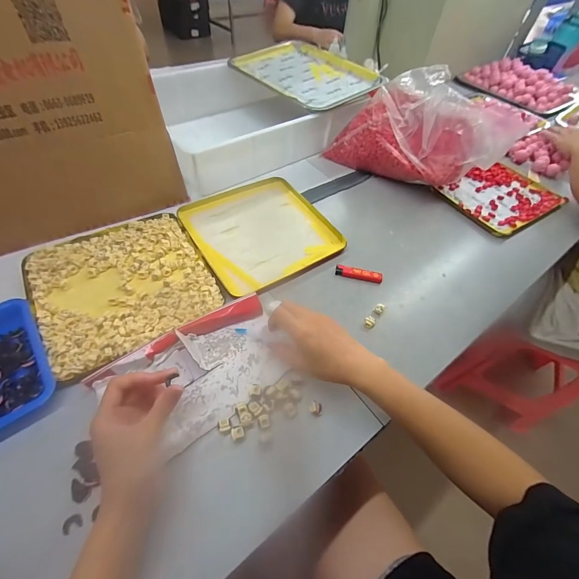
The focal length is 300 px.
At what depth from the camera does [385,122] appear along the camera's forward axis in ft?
1.945

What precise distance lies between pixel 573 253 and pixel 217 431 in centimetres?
86.8

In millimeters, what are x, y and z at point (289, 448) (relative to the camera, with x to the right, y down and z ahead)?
(0, 187, 346)

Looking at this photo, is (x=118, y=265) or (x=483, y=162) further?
(x=483, y=162)

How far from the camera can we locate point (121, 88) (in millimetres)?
443

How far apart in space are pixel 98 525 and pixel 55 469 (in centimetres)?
12.2

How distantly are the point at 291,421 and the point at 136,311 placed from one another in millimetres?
264

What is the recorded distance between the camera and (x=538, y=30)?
1.654 meters

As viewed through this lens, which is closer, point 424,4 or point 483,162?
point 483,162

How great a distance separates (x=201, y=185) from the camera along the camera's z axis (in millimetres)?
577

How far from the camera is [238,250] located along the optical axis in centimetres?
52.0

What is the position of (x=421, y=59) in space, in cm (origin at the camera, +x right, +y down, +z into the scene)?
(40.8, -70.8, 91.0)

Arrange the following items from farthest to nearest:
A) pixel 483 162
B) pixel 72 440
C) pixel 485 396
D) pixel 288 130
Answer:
1. pixel 485 396
2. pixel 288 130
3. pixel 483 162
4. pixel 72 440

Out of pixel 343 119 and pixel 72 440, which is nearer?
pixel 72 440

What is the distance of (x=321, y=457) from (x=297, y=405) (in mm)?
63

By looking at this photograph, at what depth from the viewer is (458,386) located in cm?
109.6

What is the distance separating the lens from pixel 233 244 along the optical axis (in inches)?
20.80

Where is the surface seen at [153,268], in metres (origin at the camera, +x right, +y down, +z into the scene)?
(-0.216, -0.034, 0.470)

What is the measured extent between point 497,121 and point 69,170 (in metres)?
0.743

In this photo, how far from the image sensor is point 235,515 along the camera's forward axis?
309mm

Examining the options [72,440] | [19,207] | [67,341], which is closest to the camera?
[72,440]

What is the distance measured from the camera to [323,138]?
2.283 ft
